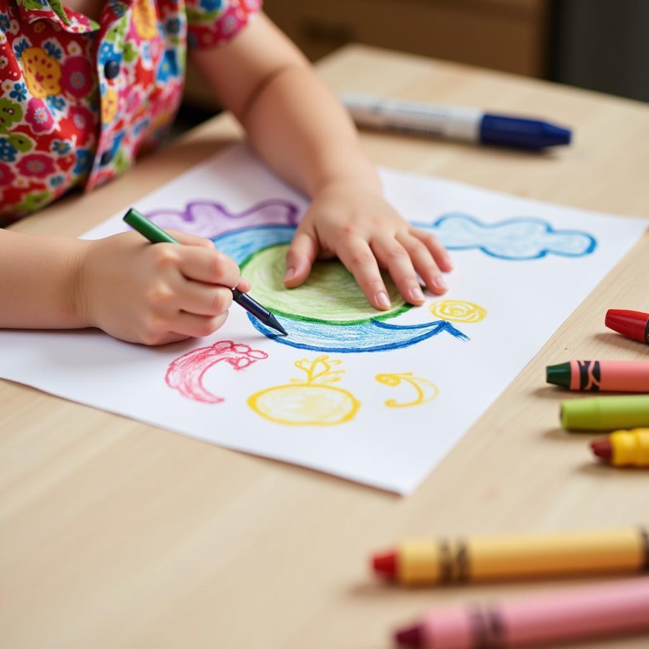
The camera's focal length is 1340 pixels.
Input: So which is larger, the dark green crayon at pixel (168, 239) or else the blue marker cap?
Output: dark green crayon
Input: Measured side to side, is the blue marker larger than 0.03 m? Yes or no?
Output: no
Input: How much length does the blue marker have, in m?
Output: 0.145
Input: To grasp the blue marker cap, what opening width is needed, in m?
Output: 0.018
